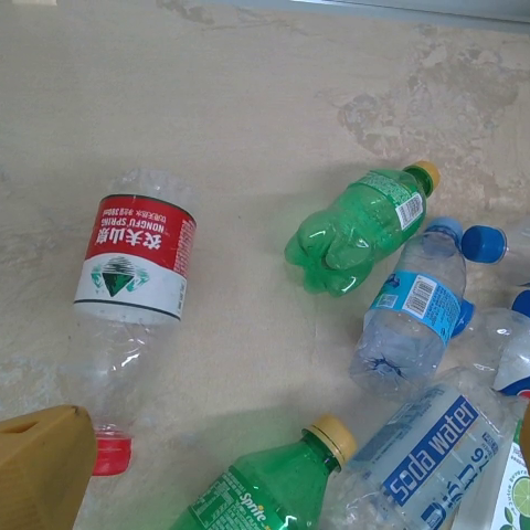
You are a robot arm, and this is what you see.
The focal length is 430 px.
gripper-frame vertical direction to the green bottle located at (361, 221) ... down
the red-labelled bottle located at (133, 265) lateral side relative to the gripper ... left
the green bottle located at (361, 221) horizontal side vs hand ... right
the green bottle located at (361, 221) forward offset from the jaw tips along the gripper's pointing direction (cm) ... 21
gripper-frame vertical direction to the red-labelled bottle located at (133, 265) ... down
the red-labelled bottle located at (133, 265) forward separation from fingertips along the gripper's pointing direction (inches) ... 6
